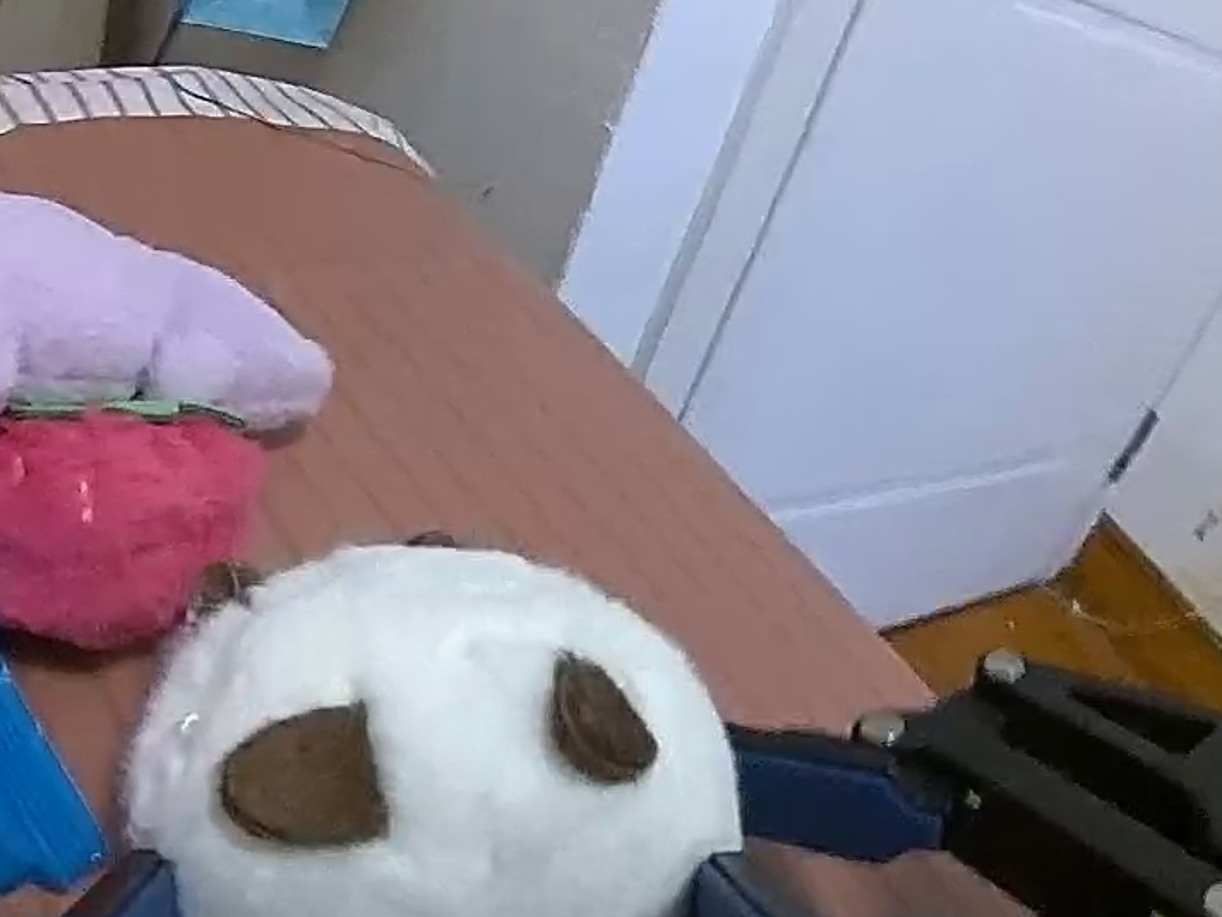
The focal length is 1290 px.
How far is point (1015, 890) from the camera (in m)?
0.167
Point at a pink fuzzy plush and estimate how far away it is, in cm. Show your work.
Pixel: (91, 525)
Edges: (83, 413), (83, 652)
Size in the image = 652 − 413 = 239 px
True size ≈ 4.0 cm
Depth = focal length × true size / size in the image = 1290 × 4.0 / 239 = 21.6 cm
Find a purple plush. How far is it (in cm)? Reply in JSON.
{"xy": [57, 319], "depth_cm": 21.2}
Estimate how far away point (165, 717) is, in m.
0.155
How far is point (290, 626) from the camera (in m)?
0.153
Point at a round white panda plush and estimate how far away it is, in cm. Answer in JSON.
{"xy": [434, 808], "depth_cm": 13.8}
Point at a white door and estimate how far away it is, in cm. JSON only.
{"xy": [1017, 88], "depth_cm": 79.1}
